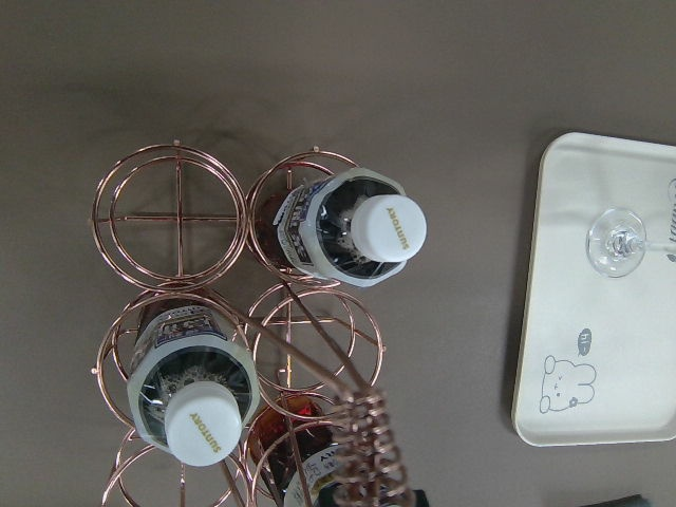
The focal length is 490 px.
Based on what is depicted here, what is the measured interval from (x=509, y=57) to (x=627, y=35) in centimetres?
13.1

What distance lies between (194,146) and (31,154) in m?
0.119

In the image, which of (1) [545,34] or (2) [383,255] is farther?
(1) [545,34]

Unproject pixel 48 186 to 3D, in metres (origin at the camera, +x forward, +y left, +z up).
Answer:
(0.371, 0.220, 0.053)

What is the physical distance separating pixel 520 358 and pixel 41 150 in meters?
0.453

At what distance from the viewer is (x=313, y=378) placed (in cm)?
43.5

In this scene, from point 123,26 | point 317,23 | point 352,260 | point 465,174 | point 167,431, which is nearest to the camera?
point 167,431

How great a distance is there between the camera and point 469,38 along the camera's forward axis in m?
0.437

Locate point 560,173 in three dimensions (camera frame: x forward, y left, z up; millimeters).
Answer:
(470, -212, 79)

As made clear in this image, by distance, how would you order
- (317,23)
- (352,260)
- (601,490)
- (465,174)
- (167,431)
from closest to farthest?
(167,431), (352,260), (317,23), (465,174), (601,490)

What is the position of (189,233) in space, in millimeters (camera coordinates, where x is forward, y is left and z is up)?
(399, 121, 18)

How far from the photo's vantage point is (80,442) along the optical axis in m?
0.395

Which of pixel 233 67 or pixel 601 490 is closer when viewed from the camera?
pixel 233 67

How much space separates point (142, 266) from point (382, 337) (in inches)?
8.44

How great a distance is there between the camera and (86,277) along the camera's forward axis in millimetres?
384

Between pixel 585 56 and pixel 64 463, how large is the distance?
58.2cm

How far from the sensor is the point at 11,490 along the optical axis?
1.266 ft

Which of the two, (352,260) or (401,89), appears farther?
(401,89)

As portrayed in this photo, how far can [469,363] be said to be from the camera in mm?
471

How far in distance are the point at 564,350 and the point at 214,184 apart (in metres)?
0.373

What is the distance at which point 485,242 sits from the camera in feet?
1.514

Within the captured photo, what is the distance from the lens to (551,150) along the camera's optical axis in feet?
1.504

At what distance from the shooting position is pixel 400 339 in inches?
17.78
